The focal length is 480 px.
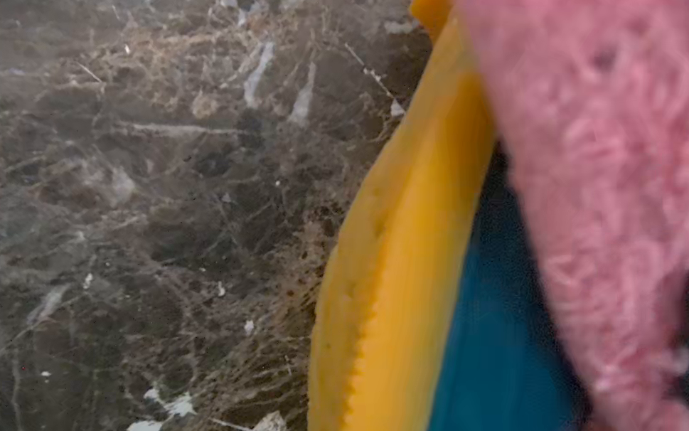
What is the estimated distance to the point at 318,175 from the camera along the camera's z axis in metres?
0.164

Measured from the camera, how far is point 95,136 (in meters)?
0.152

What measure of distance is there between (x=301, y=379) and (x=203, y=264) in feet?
0.146

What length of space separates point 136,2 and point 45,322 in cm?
9.9

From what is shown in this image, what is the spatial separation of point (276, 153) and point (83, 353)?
0.265ft

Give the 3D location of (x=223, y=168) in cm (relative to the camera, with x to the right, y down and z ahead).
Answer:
(-3.8, -1.3, 15.8)

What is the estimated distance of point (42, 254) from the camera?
0.455ft

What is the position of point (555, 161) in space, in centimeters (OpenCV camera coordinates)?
(2.3, -0.5, 5.2)

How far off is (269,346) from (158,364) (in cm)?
3.2

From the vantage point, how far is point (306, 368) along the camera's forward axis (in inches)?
5.68

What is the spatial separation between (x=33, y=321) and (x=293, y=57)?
0.367 ft

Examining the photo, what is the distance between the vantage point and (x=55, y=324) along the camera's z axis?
134 mm

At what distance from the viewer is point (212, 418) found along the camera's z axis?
0.441 ft

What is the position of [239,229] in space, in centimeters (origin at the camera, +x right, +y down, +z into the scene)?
(-3.3, 0.5, 15.3)

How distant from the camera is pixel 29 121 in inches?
5.89

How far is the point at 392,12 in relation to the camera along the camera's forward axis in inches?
7.47

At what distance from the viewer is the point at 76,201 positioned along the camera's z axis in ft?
0.477

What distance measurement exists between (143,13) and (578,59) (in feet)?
0.508
